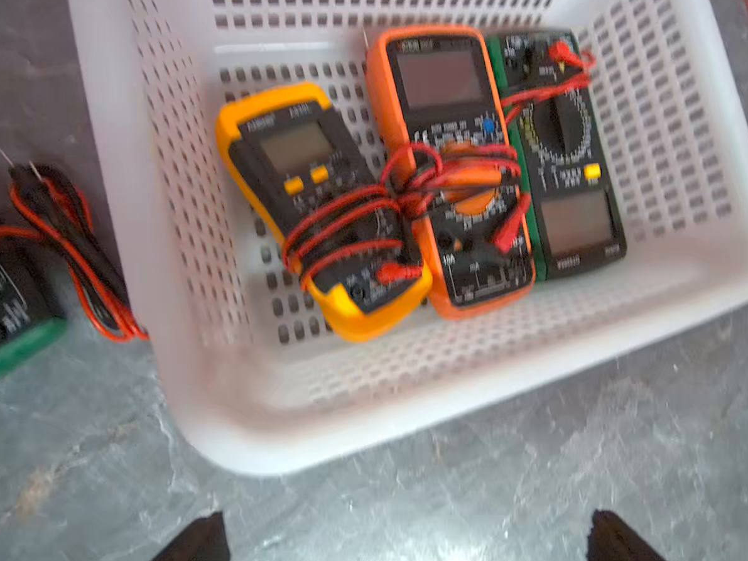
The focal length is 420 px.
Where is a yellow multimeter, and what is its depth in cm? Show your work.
Pixel: (289, 150)
Endpoints: (256, 95), (396, 324)
Size in pixels = √((396 - 256)² + (324 - 95)²) = 268 px
Physical size ≈ 14.2 cm
Depth = focal length × physical size / size in pixels = 420 × 14.2 / 268 = 22.3 cm
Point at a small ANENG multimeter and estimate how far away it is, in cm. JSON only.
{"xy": [573, 218], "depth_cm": 30.8}
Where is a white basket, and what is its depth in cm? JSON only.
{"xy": [217, 11], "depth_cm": 24.3}
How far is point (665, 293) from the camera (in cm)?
25.7
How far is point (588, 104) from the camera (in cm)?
32.1
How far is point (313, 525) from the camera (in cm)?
25.4
